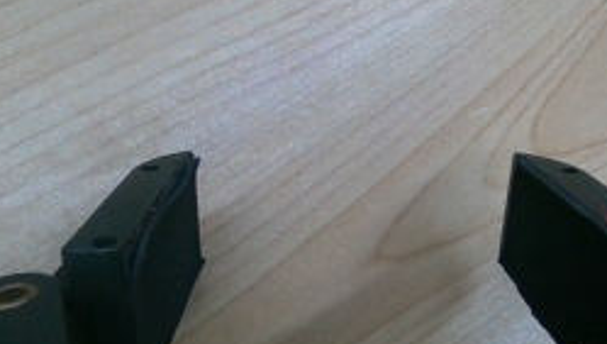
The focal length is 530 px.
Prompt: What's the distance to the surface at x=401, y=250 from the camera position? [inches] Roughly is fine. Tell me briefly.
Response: About 4 inches.

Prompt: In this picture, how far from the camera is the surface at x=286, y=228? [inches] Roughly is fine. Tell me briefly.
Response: Its depth is about 4 inches.

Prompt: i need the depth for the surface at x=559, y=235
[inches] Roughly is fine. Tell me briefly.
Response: Looks like 3 inches.

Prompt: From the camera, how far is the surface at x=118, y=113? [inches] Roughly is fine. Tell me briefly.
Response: Roughly 5 inches.

